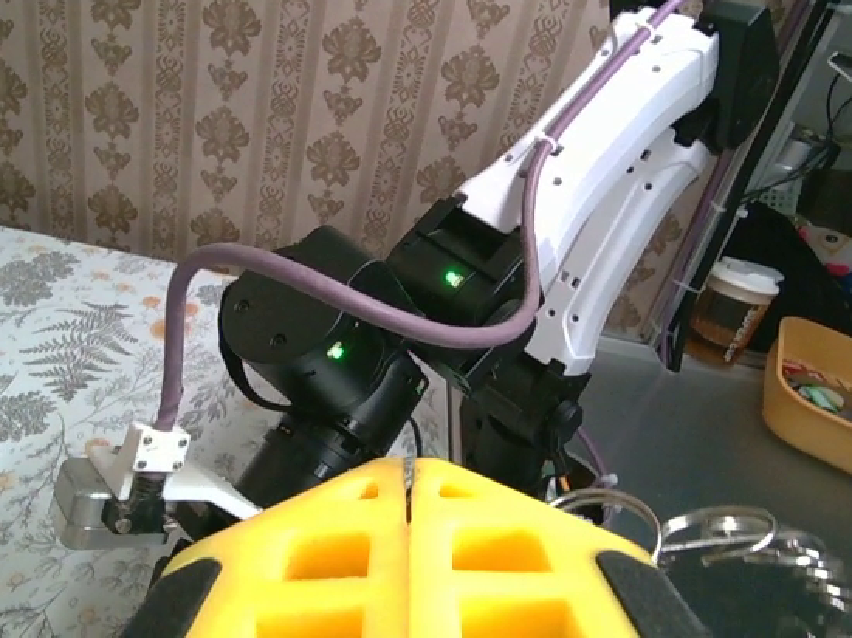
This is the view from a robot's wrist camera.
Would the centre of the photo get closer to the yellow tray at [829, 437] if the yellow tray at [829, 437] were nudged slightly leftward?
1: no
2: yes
2
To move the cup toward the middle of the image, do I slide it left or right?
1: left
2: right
1
